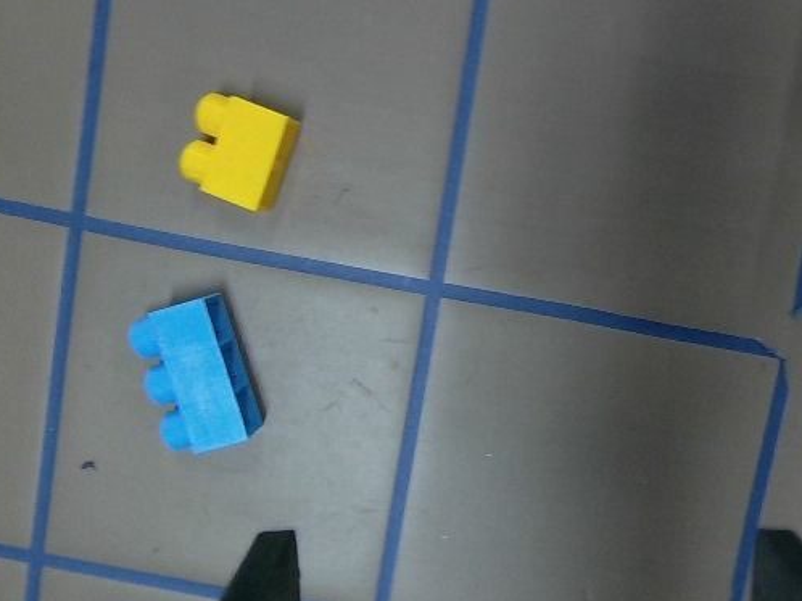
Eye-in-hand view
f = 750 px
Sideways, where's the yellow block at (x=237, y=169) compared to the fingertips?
16 centimeters left

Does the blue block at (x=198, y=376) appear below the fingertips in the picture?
no

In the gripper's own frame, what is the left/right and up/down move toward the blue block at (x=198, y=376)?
18 centimeters left, 4 centimeters down

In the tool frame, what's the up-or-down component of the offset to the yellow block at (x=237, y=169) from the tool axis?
9 centimeters up

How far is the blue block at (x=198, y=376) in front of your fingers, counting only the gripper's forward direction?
30 centimeters

